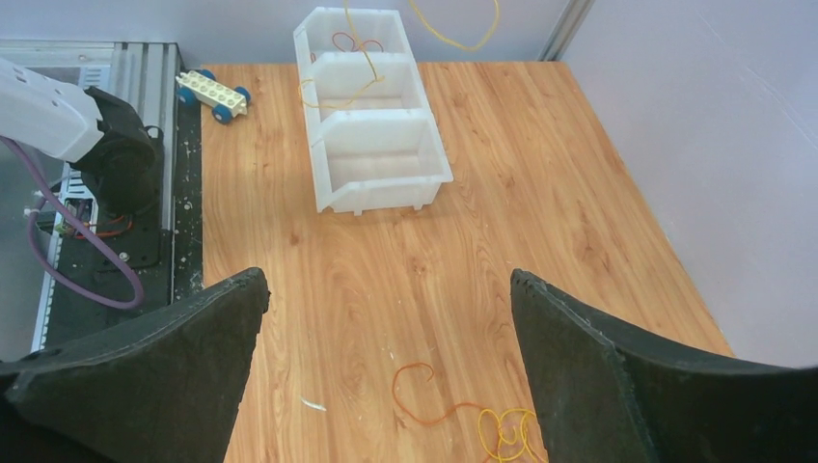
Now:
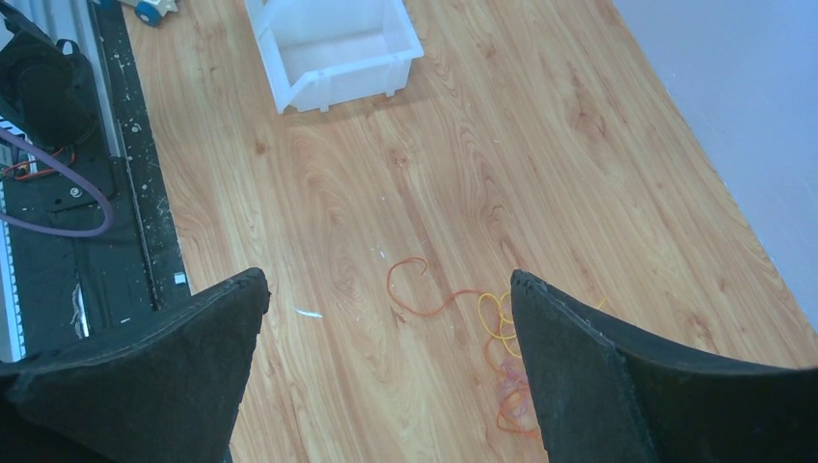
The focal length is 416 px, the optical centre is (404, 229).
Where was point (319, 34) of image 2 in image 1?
[363, 149]
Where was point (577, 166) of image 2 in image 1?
[581, 295]
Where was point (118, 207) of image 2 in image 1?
[156, 276]
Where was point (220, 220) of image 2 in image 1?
hidden
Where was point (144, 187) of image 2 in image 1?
[183, 260]
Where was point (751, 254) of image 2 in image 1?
hidden
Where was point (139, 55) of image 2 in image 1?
[206, 145]
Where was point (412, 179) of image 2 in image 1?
[428, 287]
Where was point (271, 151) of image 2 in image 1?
[304, 244]
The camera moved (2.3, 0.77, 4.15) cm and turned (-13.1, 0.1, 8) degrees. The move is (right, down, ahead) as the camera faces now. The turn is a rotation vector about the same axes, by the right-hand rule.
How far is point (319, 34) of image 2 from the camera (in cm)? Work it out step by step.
Same point in image 1: (363, 149)
Lens distortion: small
Corrected for the turn = (363, 149) rotated by (13.1, -0.1, -8) degrees = (341, 52)
Shift in x = 341 − 319 = 22 px
Pixels from centre = 341 − 404 = -63 px
Depth = (focal length × move right − pixels from centre × move ahead) / shift = (416 × 2.3 − (-63) × 4.15) / 22 = (956.8 − (-261.45)) / 22 = 1218.25 / 22 = 55.4 cm
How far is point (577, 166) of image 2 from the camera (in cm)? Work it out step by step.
Same point in image 1: (581, 295)
Lens distortion: small
Corrected for the turn = (581, 295) rotated by (13.1, -0.1, -8) degrees = (580, 174)
Shift in y = 174 − 166 = 8 px, too small to triangulate
Estimated depth ≈ 55.7 cm
